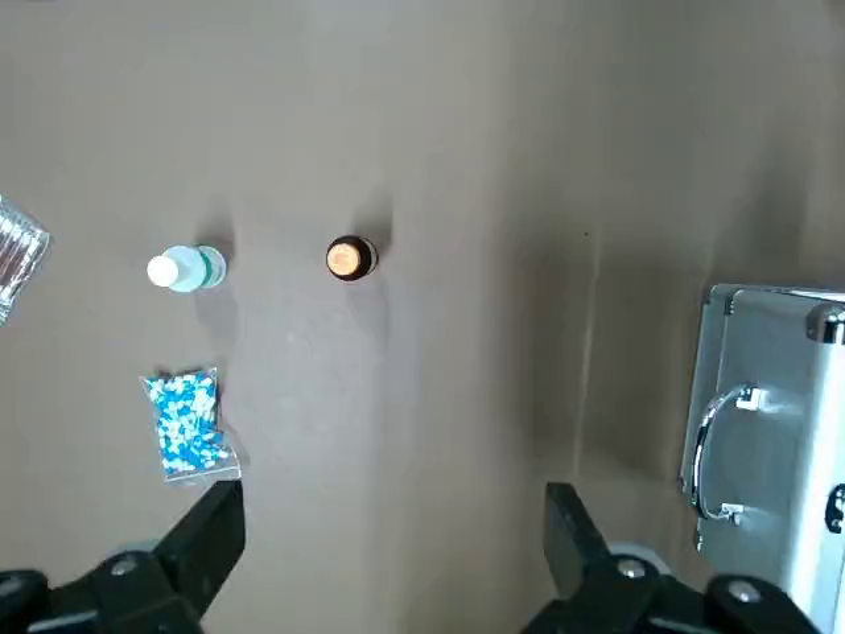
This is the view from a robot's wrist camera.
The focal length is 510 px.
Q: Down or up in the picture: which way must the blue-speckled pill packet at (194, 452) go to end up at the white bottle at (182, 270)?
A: Up
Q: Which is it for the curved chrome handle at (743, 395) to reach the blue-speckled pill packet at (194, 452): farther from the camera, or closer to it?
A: Farther
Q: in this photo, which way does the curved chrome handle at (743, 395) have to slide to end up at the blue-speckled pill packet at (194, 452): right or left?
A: Left
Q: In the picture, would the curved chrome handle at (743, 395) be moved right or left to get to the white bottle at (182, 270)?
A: Left
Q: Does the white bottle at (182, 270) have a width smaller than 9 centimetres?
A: Yep
